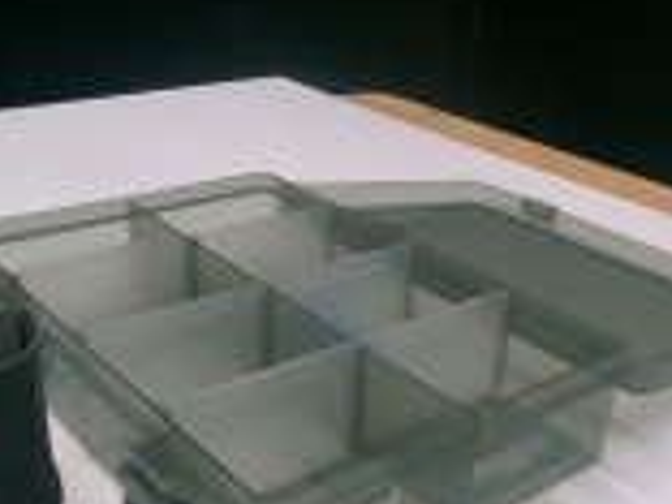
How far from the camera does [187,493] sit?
221mm

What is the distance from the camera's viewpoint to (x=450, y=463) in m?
0.228

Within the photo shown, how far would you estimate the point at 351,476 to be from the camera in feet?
0.686

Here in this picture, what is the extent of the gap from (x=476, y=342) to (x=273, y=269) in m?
0.098

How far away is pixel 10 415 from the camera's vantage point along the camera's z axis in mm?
82

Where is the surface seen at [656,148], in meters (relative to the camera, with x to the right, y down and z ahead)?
(0.573, -0.184, 1.627)

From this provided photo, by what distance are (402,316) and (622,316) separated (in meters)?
0.095

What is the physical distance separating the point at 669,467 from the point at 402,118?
0.490 m

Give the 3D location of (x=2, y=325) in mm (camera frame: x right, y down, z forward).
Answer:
(-30, 7, 86)

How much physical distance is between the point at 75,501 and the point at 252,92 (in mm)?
492

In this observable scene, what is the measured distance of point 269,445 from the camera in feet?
0.853

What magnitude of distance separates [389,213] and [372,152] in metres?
0.152

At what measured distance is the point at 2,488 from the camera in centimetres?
8.1

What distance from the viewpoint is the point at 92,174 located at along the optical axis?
0.535m

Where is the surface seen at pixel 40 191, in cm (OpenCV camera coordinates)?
(-15.1, -3.1, 50.2)

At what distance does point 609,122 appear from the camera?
1669mm

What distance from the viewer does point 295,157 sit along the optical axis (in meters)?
0.582

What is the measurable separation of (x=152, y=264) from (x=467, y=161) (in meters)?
0.296
